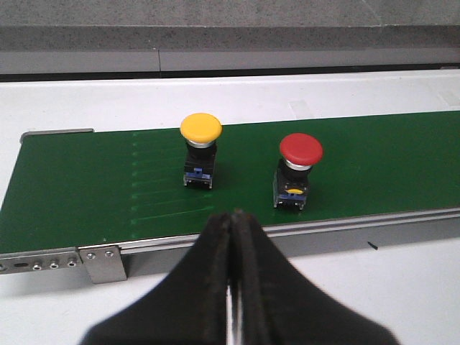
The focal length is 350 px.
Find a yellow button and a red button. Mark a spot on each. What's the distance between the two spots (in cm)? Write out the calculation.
Yellow button: at (200, 127), depth ≈ 31.9 cm
Red button: at (299, 147), depth ≈ 31.6 cm
Difference in the image plane ≈ 9.1 cm
Depth difference = 31.9 − 31.6 = 0.3 cm
Distance = √(difference in the image plane² + depth difference²) = √(9.1² + 0.3²) = 9.1 cm
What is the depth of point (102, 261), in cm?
32.7
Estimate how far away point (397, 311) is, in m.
0.362
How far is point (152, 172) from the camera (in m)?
0.375
